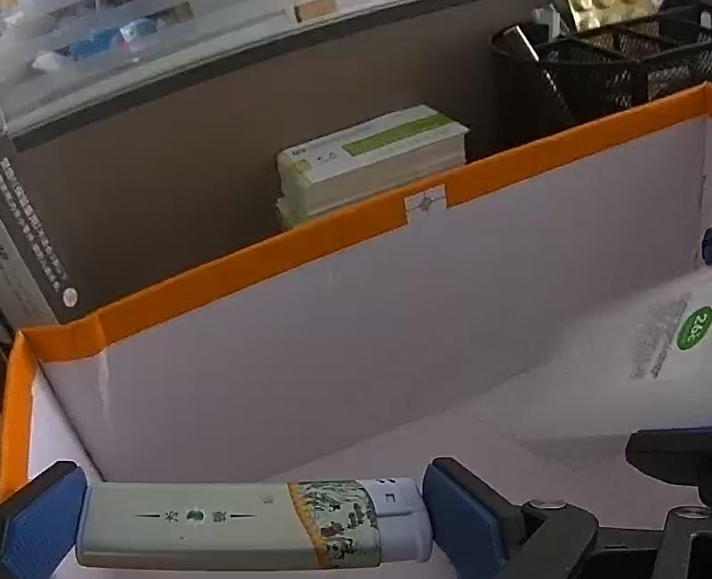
If I'm looking through this camera, how far away is the box at pixel (347, 319)? Report lengths in centimeters. No need to be exact. Digits only.
Answer:
23
If I'm looking through this camera, how far away is the lighter at pixel (253, 526)? Report lengths in centimeters. No need to be exact. Digits only.
Answer:
14
If I'm looking through this camera, how far away is the spot at (122, 250)? Report lengths in centimeters. No need to be exact. Digits only.
Answer:
36
If I'm looking through this camera, how far away is the spot at (258, 50)? Report lengths in centimeters. No need to be exact. Digits only.
Answer:
34
If I'm looking through this camera, how far away is the spot at (562, 207)? Report lengths in centimeters. No need to be exact. Digits only.
Answer:
24
If I'm looking through this camera, how far away is the spot at (296, 13)? Report lengths in centimeters. No need to be exact. Digits only.
Answer:
34
What's the range from the camera to the spot at (466, 415)? Report lengths in centimeters. No need to be exact. Digits only.
Answer:
27
Kindly provide the distance between the box at pixel (347, 319) and the spot at (466, 415). Report lengths in centimeters. No need to be exact. Digits only.
Answer:
7
